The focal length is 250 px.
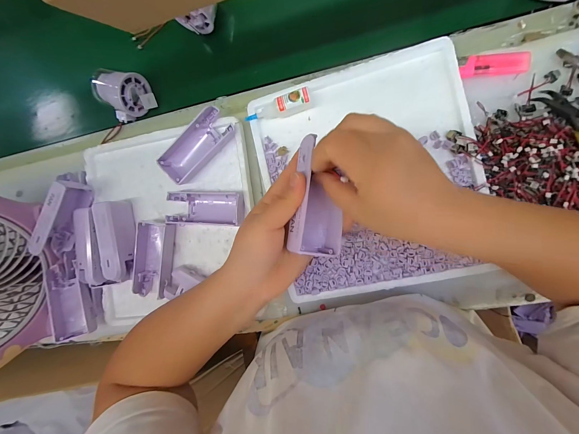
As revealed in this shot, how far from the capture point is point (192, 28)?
36.7 cm

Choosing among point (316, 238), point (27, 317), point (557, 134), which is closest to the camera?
point (316, 238)

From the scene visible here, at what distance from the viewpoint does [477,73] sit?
0.966ft

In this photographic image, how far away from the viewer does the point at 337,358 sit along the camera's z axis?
21.6cm

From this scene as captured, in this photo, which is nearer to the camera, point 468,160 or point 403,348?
point 403,348

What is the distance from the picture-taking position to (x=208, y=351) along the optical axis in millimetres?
265

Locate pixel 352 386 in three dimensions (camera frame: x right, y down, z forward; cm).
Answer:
(4.9, 13.2, 19.5)

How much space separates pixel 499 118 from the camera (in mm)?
295

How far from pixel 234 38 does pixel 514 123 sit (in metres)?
0.428

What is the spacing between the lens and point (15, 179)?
42.7cm

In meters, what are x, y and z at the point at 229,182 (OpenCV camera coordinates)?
(-0.084, -0.049, 0.352)

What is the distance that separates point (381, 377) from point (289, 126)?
11.38 inches

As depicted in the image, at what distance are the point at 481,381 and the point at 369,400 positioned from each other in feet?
0.267

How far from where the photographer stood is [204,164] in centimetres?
35.4

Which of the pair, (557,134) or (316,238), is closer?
(316,238)

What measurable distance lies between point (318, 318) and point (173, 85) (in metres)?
0.411

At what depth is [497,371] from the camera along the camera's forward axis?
0.188 meters

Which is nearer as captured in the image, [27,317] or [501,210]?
[501,210]

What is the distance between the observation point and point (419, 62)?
0.966ft

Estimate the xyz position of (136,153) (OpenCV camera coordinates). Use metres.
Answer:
(-0.226, -0.093, 0.370)

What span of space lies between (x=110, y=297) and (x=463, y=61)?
0.567 meters

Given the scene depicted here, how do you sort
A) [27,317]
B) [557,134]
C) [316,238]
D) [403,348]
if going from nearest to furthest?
[403,348]
[316,238]
[557,134]
[27,317]

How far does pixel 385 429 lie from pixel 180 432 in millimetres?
175
